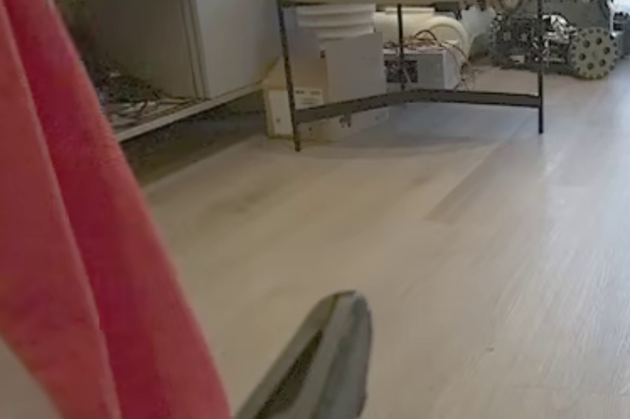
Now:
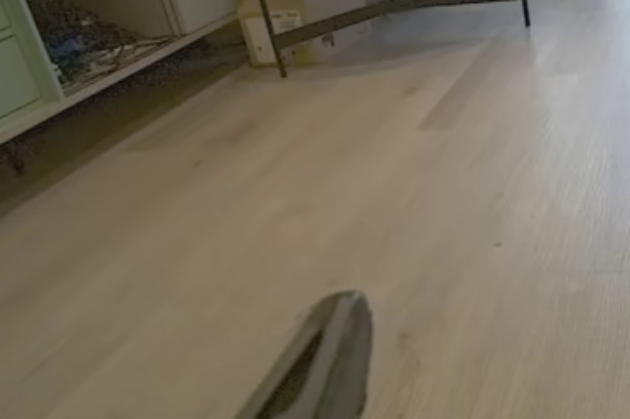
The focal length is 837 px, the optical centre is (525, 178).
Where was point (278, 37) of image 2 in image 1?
[298, 112]
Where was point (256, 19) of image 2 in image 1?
[280, 92]
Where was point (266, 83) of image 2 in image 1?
[280, 155]
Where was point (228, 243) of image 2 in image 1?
[219, 313]
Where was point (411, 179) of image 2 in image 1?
[409, 272]
